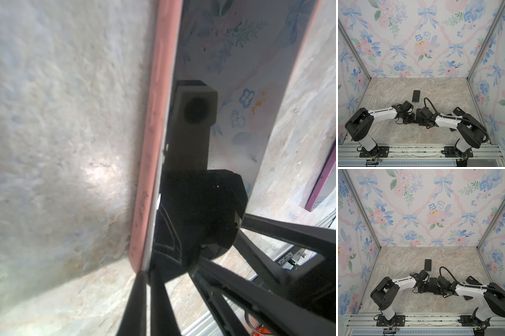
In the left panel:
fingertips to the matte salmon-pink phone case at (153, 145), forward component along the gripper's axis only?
Around 0.4 in.

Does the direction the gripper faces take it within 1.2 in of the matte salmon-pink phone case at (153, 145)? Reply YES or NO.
NO.

